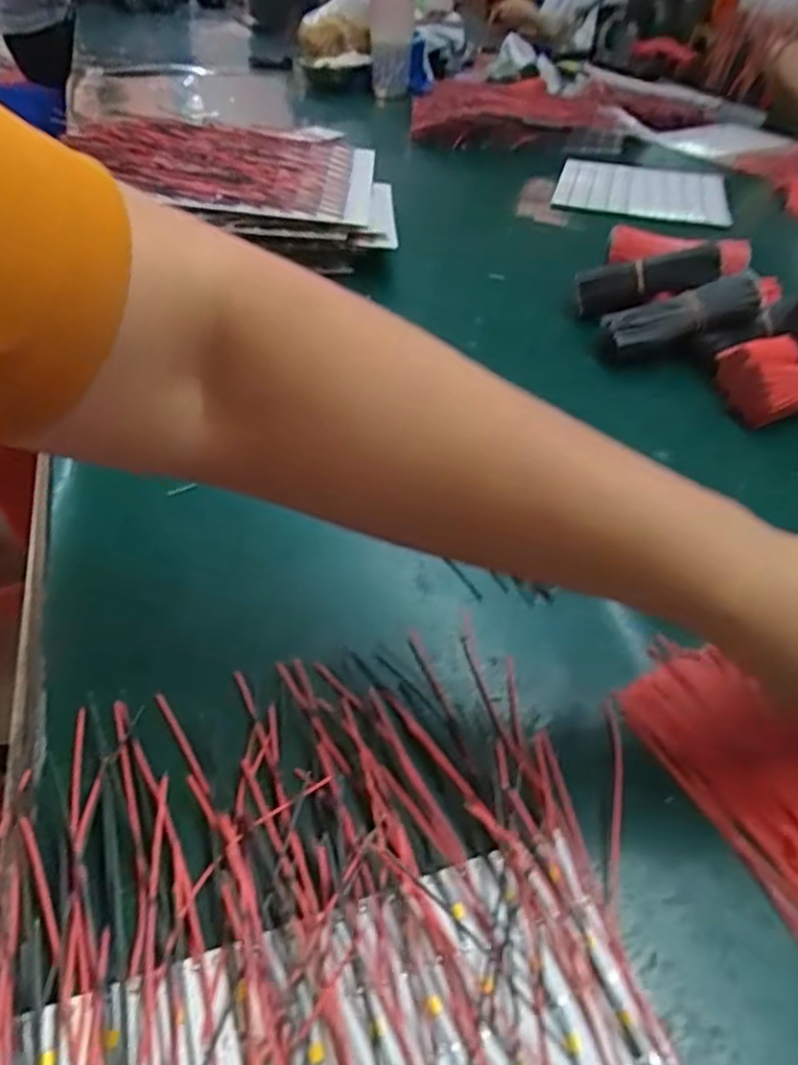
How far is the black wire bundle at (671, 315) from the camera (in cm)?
55.6
